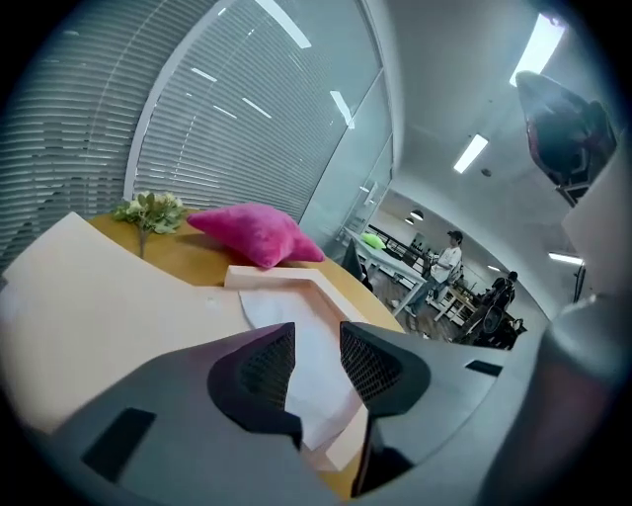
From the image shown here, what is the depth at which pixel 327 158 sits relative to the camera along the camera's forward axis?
1.161 meters

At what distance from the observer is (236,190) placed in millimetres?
694

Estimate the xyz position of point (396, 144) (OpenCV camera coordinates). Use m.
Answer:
(1.648, -2.250, 2.479)

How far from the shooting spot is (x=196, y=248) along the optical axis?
12.65 inches

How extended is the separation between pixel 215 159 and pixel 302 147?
58.5 centimetres

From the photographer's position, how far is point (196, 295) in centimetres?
21.6

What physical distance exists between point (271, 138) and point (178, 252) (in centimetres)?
74.1

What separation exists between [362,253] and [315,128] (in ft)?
4.469

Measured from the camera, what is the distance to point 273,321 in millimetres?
261

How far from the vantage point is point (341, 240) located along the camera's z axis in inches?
112.74

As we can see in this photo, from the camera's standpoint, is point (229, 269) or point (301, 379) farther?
point (229, 269)

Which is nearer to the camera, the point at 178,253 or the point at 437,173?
the point at 178,253

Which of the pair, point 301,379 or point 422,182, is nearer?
point 301,379

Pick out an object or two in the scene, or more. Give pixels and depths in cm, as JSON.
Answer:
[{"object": "sheet", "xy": [318, 390], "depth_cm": 17.8}]

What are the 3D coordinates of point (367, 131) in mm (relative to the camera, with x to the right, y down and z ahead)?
(596, -1425, 1418)

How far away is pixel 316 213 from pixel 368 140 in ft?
3.893

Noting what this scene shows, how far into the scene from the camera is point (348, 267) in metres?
1.196

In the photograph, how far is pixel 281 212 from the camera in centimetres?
44.0
